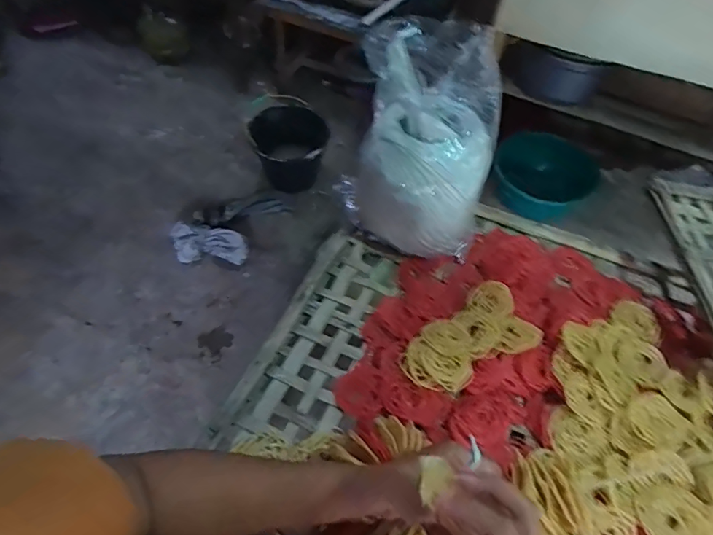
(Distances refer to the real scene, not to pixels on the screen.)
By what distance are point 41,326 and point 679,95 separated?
261.3 cm

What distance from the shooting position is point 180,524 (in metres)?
0.372

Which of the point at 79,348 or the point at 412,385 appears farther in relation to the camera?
the point at 79,348

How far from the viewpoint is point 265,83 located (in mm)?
2576

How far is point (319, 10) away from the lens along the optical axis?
201.3cm

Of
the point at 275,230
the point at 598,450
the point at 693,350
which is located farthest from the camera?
the point at 275,230

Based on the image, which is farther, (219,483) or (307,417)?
(307,417)

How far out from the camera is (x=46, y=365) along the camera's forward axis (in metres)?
1.568

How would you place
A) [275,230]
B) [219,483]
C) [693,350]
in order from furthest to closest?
[275,230] > [693,350] > [219,483]

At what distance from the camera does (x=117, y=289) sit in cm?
182.5

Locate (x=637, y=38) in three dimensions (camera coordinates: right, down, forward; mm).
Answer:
(950, -775, 1549)

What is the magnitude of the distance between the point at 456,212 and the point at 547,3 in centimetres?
129.6

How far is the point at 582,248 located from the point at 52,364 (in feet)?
5.489

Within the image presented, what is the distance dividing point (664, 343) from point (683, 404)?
124mm

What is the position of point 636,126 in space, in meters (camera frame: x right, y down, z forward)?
(1.136, -0.573, 1.864)

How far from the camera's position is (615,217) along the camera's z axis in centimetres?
202.5

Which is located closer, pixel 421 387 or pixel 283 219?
pixel 421 387

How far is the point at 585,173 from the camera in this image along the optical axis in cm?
198.5

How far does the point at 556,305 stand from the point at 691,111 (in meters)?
1.659

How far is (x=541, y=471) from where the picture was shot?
0.397m

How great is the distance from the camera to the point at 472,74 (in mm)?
568

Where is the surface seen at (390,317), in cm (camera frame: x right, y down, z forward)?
(4.7, 6.9, 63.4)

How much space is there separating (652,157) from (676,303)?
1539 mm
